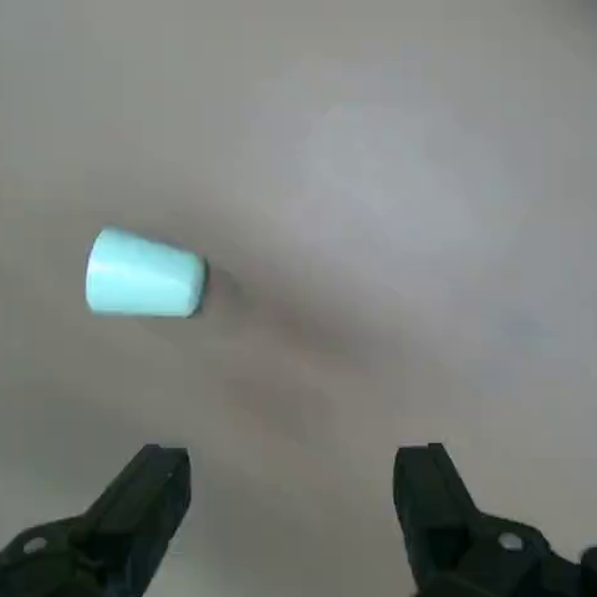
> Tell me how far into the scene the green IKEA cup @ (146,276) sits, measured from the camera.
0.407 m from the camera.
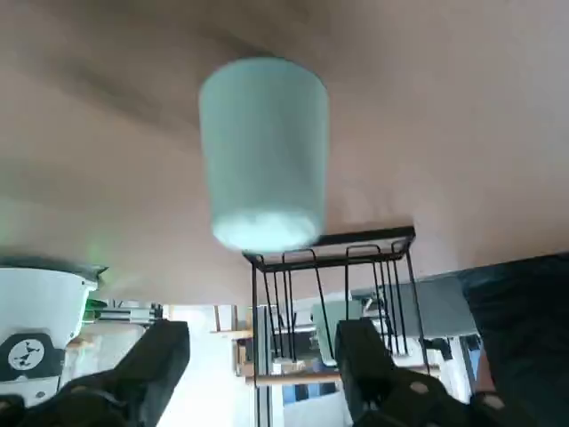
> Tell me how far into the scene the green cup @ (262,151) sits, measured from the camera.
0.159 m from the camera.
